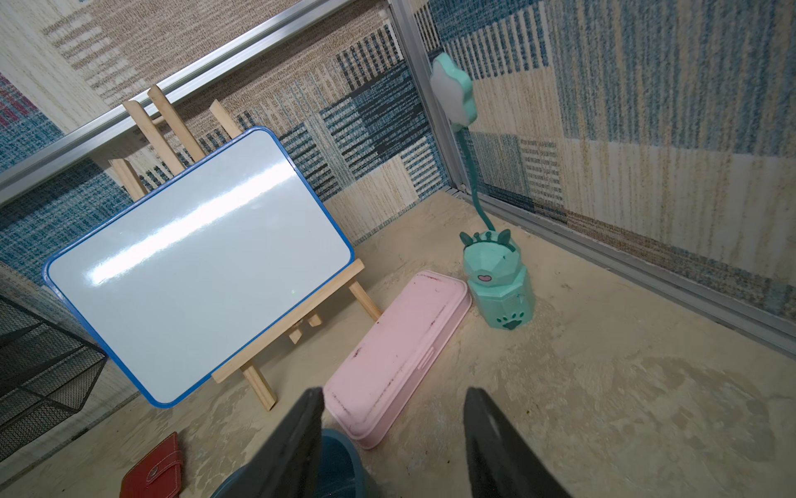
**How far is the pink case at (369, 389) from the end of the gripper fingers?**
221 mm.

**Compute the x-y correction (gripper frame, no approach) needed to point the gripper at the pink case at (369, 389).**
Left by 27 mm, then down by 170 mm.

